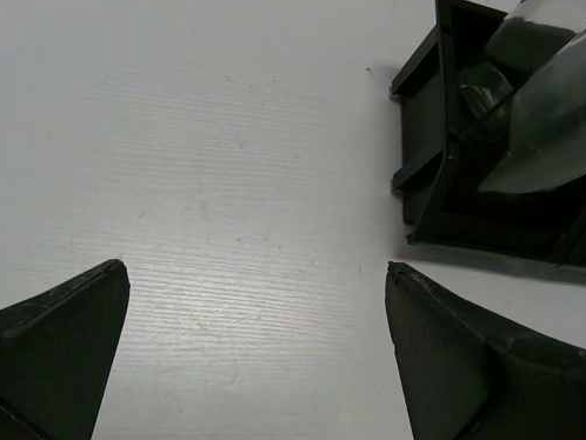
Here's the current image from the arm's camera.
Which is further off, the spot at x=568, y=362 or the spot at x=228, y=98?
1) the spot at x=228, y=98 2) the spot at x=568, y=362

1

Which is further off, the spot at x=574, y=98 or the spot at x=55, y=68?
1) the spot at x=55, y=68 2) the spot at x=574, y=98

1

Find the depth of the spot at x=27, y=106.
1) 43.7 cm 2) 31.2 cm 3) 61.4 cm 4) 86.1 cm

2

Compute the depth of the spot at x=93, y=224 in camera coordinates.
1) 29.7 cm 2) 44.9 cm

1

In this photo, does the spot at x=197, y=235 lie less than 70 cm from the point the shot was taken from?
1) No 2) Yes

2

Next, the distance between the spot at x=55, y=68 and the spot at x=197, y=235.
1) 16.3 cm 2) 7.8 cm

1

